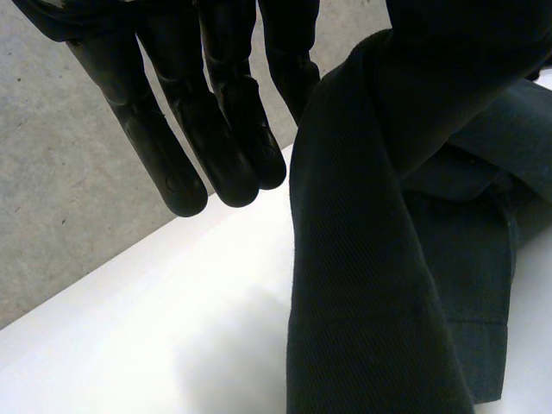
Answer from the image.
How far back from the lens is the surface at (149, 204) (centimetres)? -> Somewhere near 64.3cm.
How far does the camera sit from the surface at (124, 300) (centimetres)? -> The surface at (124, 300) sits about 44.1cm away.
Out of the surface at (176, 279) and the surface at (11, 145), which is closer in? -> The surface at (176, 279) is nearer.
